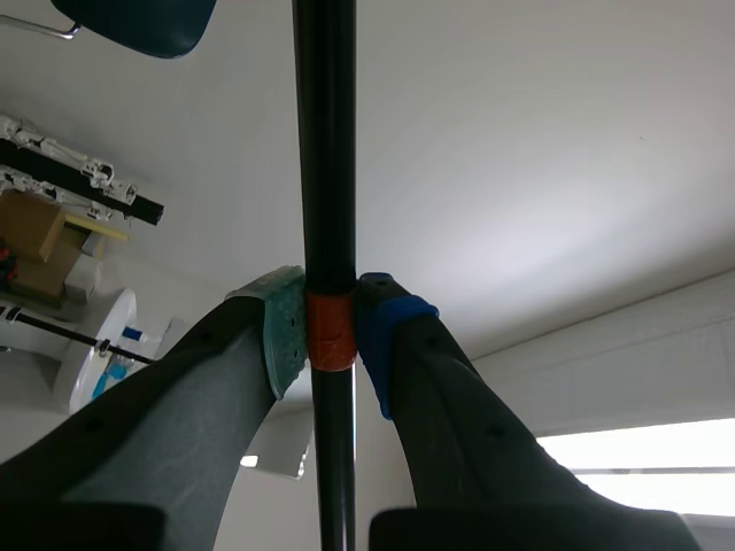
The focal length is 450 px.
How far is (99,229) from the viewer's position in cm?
219.2

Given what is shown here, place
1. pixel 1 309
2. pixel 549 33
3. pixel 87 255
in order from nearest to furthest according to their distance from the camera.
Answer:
1. pixel 549 33
2. pixel 1 309
3. pixel 87 255

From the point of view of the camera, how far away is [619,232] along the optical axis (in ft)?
5.08

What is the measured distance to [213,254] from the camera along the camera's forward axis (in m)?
2.29

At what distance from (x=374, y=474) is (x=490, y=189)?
1996 millimetres

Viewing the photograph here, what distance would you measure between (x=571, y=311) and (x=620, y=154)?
95.3 cm

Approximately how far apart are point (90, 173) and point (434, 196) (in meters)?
1.18

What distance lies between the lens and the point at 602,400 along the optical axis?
72.46 inches

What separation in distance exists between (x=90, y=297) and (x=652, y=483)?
2.65 metres

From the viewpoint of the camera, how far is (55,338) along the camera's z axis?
208.6cm

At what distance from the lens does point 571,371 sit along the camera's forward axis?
2.04 meters

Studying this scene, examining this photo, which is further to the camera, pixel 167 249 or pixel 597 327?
pixel 167 249

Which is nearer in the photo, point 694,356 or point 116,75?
point 116,75

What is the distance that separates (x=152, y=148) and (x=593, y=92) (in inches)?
58.64

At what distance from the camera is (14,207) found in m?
1.94

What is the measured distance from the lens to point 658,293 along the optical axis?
70.81 inches

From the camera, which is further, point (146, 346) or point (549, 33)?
point (146, 346)

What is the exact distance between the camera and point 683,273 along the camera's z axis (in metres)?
1.66

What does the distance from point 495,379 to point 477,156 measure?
4.811ft

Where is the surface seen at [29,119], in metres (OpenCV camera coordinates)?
(-1.294, -0.574, 1.659)

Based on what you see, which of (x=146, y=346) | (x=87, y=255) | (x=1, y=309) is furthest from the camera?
(x=146, y=346)

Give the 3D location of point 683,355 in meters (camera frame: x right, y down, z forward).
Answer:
(1.131, 0.301, 1.625)

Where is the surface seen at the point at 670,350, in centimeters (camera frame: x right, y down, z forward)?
(111.3, 29.3, 167.6)
